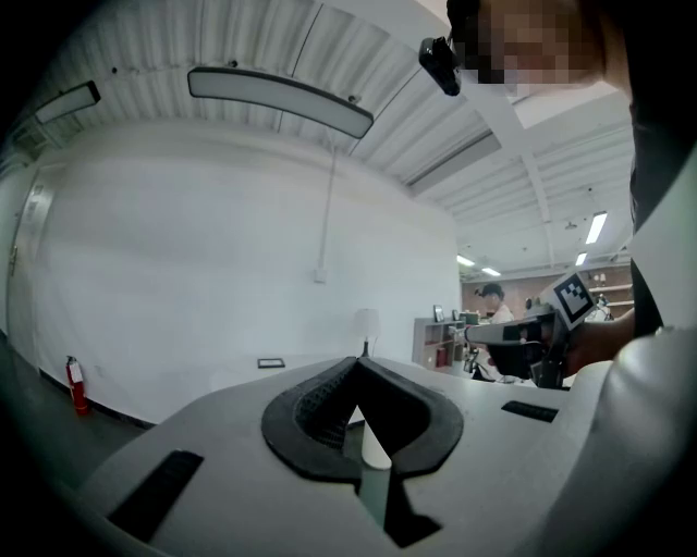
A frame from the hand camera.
From the surface at (436,256), how far is the surface at (435,223) in centimeters? Roughly is fine. Digits only.
44
How far into the scene is the surface at (490,164), counting from the camera in centimeters? Roughly is fine. Digits only.
120
Where along the depth axis is the surface at (419,268), counting from the camera in centimeters? Roughly is fine. Digits only.
170
Compute the depth of the surface at (435,223) in camera coordinates. (Unit: centimeters) Roughly is fine. Digits only.
194
